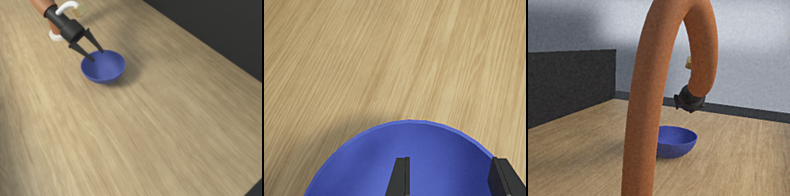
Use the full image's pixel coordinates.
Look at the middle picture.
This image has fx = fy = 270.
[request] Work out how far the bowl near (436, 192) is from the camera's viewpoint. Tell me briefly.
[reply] About 24.9 cm.
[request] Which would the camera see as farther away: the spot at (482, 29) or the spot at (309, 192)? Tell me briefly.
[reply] the spot at (482, 29)
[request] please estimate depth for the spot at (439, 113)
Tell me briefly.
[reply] About 28.6 cm from the camera.
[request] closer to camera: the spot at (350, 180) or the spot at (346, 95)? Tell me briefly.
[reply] It looks like the spot at (350, 180) is nearer.
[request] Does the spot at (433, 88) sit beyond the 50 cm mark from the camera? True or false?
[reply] false
